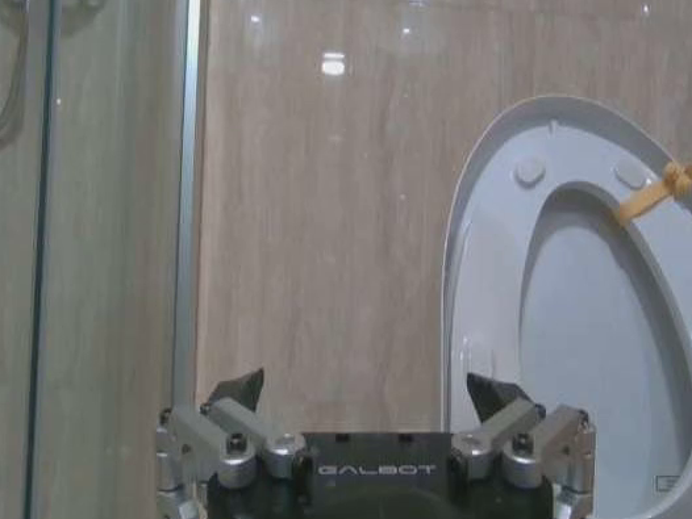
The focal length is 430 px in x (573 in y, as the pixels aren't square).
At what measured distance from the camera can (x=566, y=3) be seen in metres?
0.84

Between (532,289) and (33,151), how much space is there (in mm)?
576

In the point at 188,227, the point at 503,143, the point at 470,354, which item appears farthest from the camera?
the point at 188,227

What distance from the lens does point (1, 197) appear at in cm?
37.3

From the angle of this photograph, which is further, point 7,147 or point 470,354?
point 470,354

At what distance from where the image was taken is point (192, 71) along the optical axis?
2.556 ft

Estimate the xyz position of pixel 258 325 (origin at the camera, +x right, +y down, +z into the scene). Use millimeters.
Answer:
(-163, 90, 784)

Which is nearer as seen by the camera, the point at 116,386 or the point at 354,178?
the point at 116,386

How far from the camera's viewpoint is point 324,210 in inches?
31.79

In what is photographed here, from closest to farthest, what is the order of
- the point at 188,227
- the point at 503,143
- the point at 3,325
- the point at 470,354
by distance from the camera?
1. the point at 3,325
2. the point at 470,354
3. the point at 503,143
4. the point at 188,227

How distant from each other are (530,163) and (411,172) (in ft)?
0.96

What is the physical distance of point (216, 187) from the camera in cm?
80.6

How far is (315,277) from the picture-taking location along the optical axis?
79.5 cm

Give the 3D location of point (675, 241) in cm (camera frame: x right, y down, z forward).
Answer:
(41.1, -1.7, 52.5)

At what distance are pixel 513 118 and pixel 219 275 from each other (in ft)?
1.77

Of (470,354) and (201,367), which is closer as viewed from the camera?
(470,354)

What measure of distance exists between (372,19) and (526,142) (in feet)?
1.29

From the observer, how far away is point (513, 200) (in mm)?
546

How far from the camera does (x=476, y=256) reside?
0.53 meters

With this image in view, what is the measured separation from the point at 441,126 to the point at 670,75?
1.563ft

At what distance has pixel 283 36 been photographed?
0.82 m

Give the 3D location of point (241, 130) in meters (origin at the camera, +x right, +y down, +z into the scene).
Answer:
(-0.203, -0.186, 0.815)

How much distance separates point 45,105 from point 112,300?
21.8 cm
